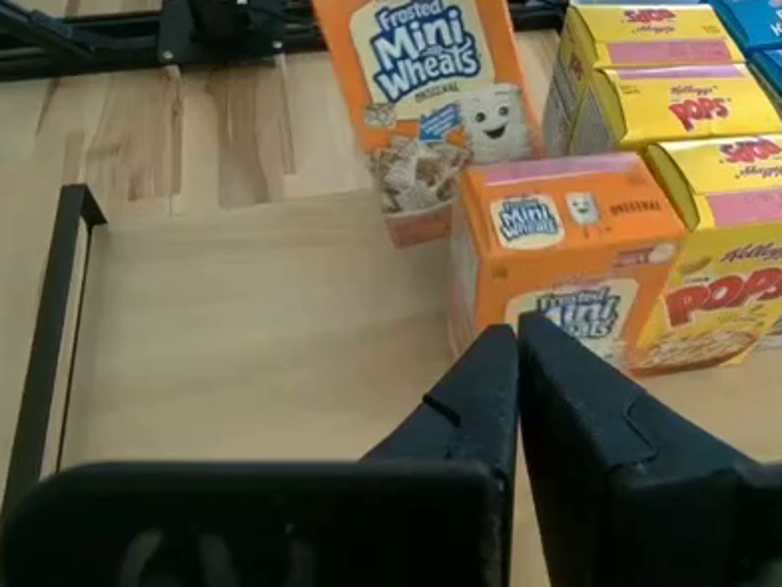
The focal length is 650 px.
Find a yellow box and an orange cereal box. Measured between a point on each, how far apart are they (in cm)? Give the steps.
Yellow box: at (619, 36), depth ≈ 28.5 cm
Orange cereal box: at (429, 70), depth ≈ 27.3 cm
Gap in the image plane ≈ 8.5 cm
Depth gap = 28.5 − 27.3 = 1.2 cm
Straight-line distance = √(gap in the image plane² + depth gap²) = √(8.5² + 1.2²) = 8.6 cm
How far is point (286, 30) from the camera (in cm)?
68.4
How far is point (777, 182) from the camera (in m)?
0.233
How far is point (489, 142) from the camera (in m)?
0.290
